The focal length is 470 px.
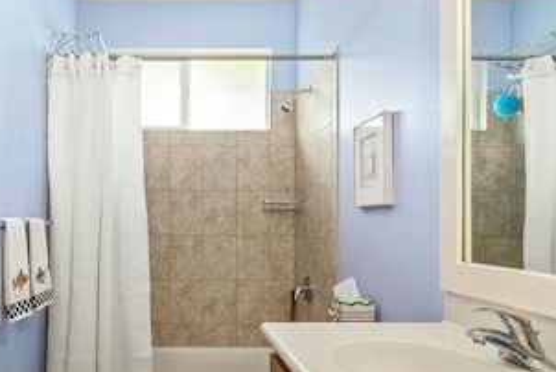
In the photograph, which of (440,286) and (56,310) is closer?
(440,286)

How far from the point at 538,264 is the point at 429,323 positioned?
1.29ft

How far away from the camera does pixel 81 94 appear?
2186 millimetres

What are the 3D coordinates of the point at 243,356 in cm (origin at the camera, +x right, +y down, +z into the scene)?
(-23, 105, 283)

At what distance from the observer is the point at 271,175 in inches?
123

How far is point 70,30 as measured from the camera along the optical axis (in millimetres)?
2678

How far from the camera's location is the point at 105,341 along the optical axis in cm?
209

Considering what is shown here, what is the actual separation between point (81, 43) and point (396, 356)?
8.06 feet

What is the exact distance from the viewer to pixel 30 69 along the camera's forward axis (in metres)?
1.91

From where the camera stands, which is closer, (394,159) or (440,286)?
(440,286)

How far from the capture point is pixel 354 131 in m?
2.03

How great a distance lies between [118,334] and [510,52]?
1919 millimetres

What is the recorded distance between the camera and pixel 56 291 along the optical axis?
2.03m

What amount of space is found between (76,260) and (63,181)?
0.39m

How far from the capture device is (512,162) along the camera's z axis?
1.19 metres

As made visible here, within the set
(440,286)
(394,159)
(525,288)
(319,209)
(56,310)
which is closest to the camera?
(525,288)

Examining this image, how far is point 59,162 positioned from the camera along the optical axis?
2097 mm

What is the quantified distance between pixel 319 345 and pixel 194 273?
201 cm

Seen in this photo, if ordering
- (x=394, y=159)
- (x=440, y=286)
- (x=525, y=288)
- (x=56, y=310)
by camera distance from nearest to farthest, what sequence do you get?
1. (x=525, y=288)
2. (x=440, y=286)
3. (x=394, y=159)
4. (x=56, y=310)

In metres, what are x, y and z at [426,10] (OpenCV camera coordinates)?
(0.40, -0.50, 1.55)

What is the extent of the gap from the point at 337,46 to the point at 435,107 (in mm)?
1006

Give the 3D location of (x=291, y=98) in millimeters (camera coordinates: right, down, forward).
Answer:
(47, -556, 3215)

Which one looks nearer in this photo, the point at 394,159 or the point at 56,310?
the point at 394,159
